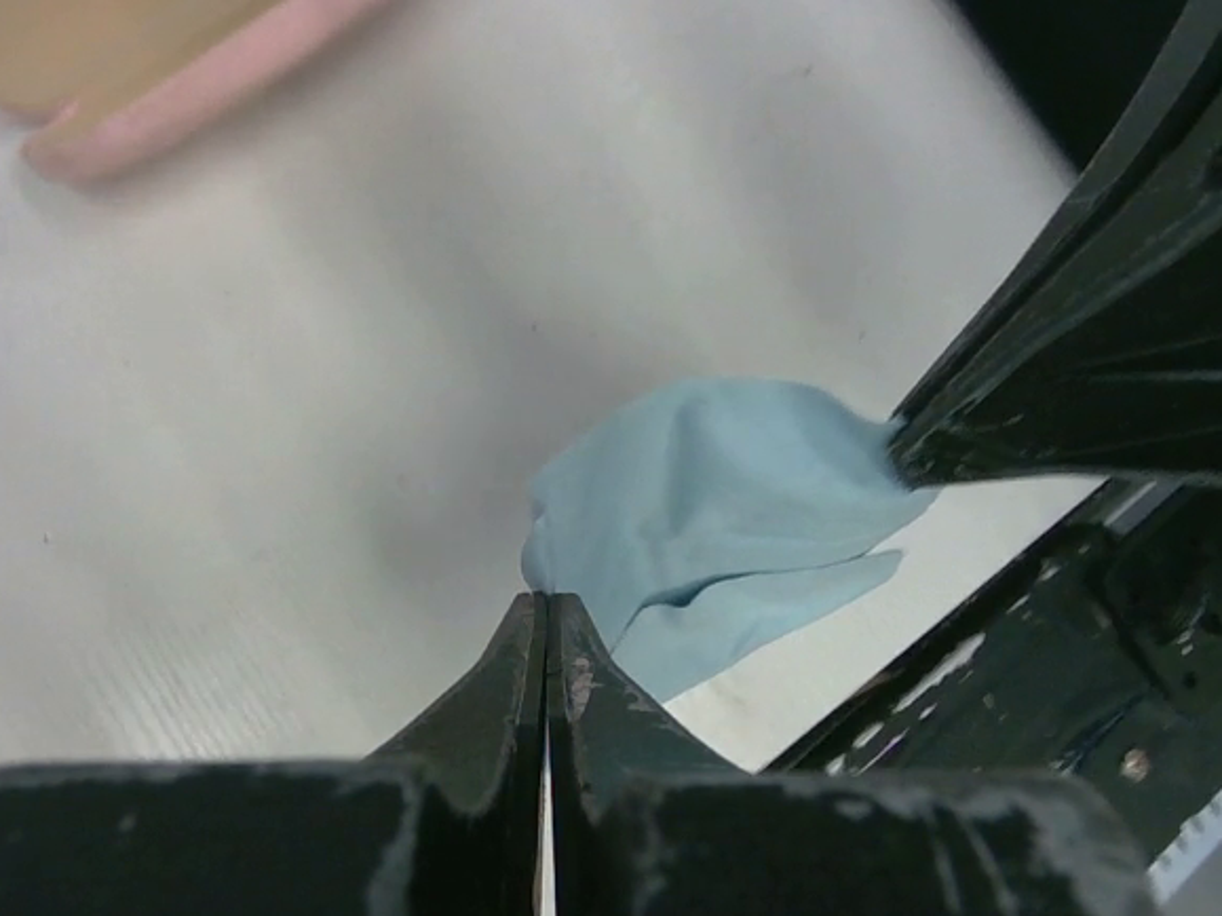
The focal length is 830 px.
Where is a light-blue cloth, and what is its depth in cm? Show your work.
Location: (718, 516)
Opposite edges: (652, 395), (781, 635)
Span in pixels = sqrt((781 - 652)**2 + (635 - 395)**2) = 272 px
Real span ~ 6.3 cm
Distance = focal length * real span / span in pixels = 830 * 6.3 / 272 = 19.2 cm
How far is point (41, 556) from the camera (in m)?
0.24
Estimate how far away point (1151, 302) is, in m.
0.12
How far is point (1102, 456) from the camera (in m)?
0.15
